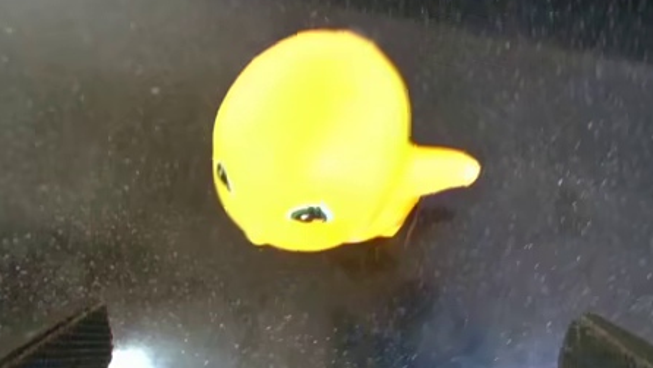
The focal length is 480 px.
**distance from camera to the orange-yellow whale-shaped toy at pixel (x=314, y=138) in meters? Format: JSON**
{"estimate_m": 0.131}

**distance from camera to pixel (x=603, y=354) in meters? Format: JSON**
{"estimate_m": 0.085}

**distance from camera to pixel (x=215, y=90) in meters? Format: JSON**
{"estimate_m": 0.294}

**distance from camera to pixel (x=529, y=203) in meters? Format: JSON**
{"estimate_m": 0.245}

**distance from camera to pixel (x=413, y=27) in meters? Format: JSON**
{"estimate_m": 0.280}

